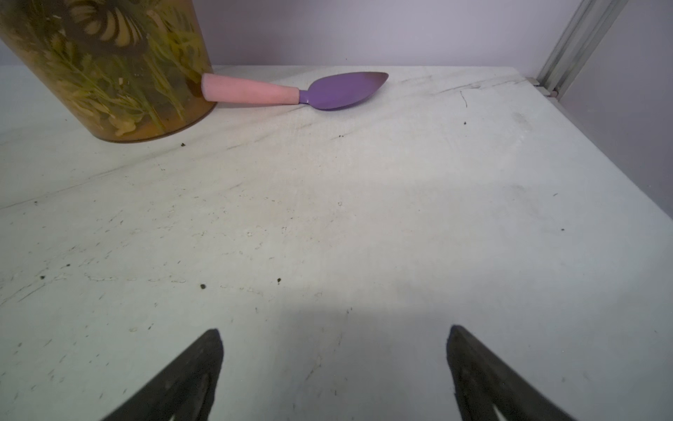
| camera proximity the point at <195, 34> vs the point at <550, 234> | the point at <550, 234> |
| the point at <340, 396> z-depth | 11.9 cm |
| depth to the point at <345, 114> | 27.5 cm |
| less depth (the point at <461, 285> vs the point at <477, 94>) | the point at <461, 285> |
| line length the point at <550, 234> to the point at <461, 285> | 9.0 cm |
